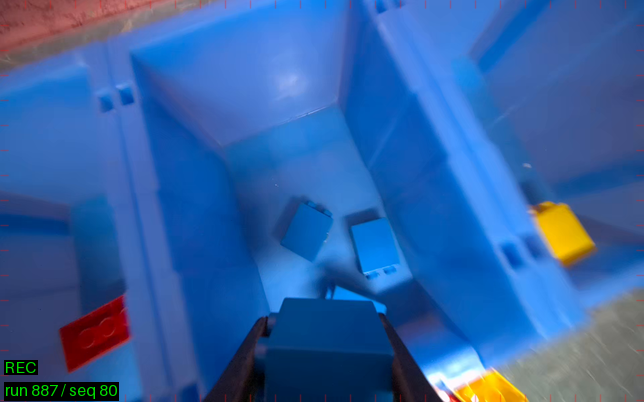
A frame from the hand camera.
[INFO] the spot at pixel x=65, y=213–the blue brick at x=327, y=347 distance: 277 mm.
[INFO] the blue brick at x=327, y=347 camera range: 70 mm.
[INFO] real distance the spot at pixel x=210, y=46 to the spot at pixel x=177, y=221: 100 mm.
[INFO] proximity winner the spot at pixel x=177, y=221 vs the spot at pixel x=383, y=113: The spot at pixel x=177, y=221.
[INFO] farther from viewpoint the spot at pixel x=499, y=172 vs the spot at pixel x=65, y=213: The spot at pixel x=65, y=213.
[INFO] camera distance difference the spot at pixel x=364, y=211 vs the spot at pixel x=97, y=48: 89 mm.
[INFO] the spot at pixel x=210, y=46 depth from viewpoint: 136 mm.
